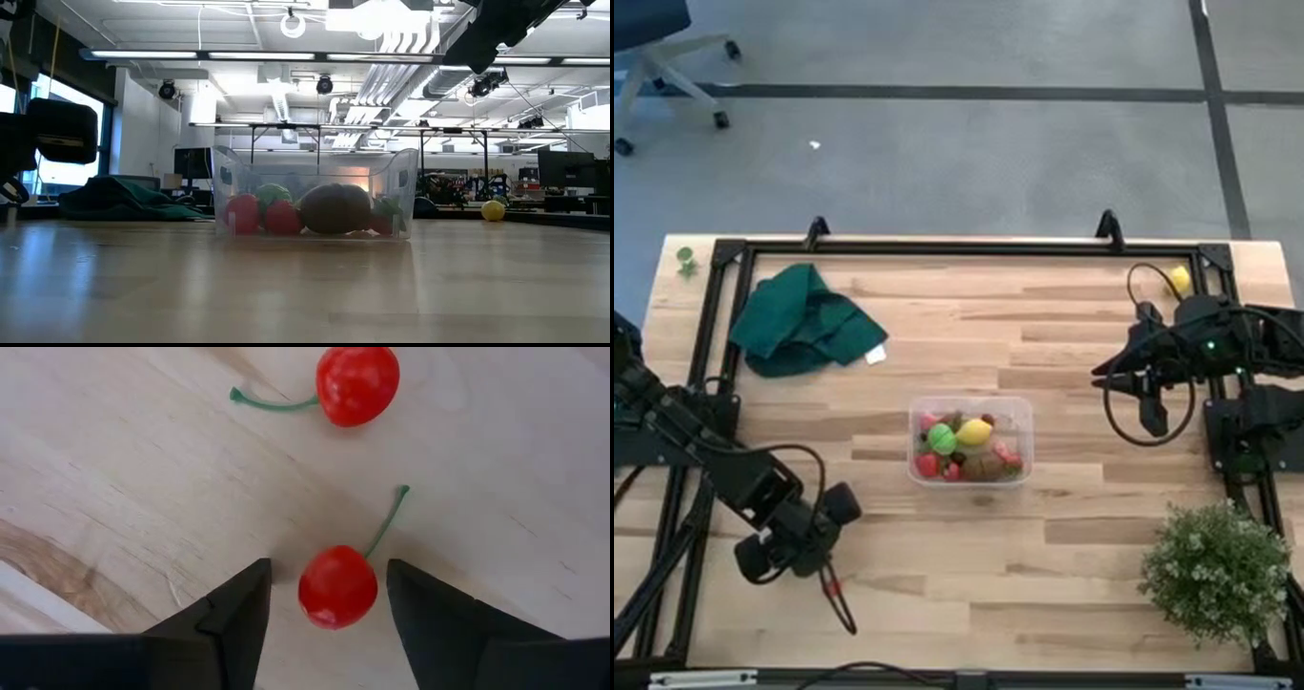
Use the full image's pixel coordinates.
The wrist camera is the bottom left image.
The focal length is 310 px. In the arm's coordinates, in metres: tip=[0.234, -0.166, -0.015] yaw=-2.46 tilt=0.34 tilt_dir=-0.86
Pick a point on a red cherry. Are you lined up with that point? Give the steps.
Red cherry: at (337, 584)
Going straight down, the gripper lands at: (336, 575)
Offset right in the image ≈ -0.001 m
Offset up in the image ≈ 0.001 m
Image right, in the arm's axes = (cos(yaw), sin(yaw)) = (cos(-2.46), sin(-2.46)) = (-0.777, -0.630)
Image up, in the arm's axes = (-sin(yaw), cos(yaw)) = (0.630, -0.777)
Move = offset right × image right + offset up × image up = -0.001 × (-0.777, -0.630) + 0.001 × (0.630, -0.777) = (0.001, 0.000) m
Target = tip + move = (0.234, -0.166) + (0.001, 0.000) = (0.235, -0.166) m
Length of the move = √(0.001² + 0.000²) = 0.001 m
Lined up (within 0.02 m)? 0.001 < 0.02, so yes
